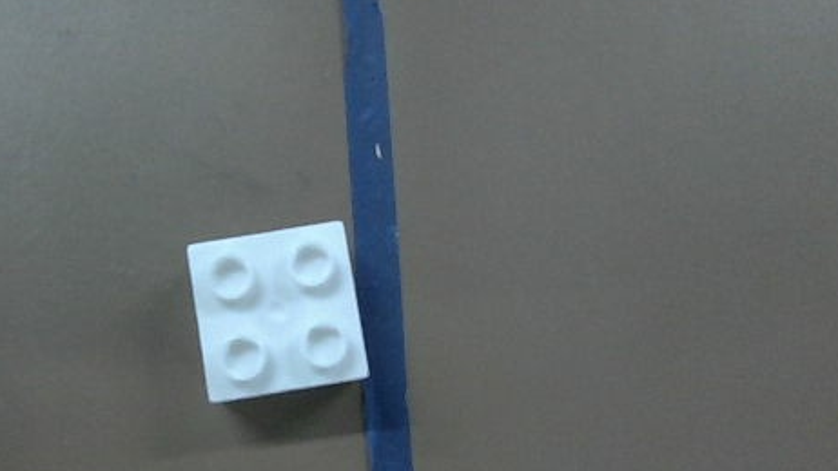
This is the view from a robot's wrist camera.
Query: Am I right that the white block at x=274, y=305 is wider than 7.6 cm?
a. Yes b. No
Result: b. No
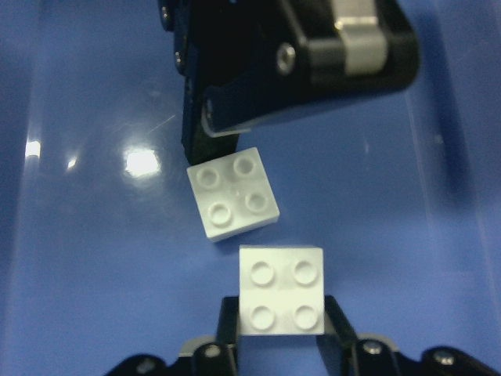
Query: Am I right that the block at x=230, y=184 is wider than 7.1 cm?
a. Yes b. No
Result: b. No
